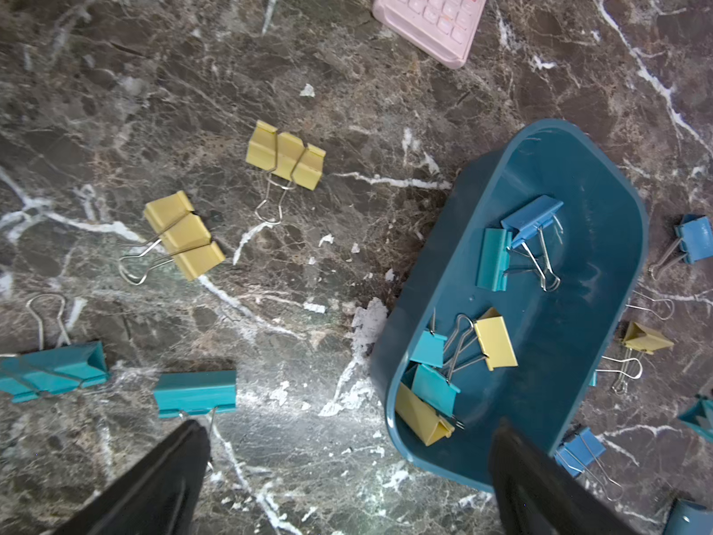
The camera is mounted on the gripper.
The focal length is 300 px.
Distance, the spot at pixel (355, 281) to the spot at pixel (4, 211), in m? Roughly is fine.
Taking depth into account, the spot at pixel (355, 281) and the spot at pixel (4, 211) are 0.22 m apart.
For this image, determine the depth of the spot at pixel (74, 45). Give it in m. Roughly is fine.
The depth at the spot at pixel (74, 45) is 0.17 m.
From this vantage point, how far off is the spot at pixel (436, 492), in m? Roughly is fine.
The camera is separated from the spot at pixel (436, 492) by 0.30 m.
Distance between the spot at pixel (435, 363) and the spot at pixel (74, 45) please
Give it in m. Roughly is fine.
Measured point to point, the spot at pixel (435, 363) and the spot at pixel (74, 45) are 0.32 m apart.
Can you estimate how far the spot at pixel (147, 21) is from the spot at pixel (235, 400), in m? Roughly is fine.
The direct distance between the spot at pixel (235, 400) and the spot at pixel (147, 21) works out to 0.25 m.
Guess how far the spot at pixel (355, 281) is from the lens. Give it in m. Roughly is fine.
The depth of the spot at pixel (355, 281) is 0.24 m.
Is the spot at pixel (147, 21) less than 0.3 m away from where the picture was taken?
Yep
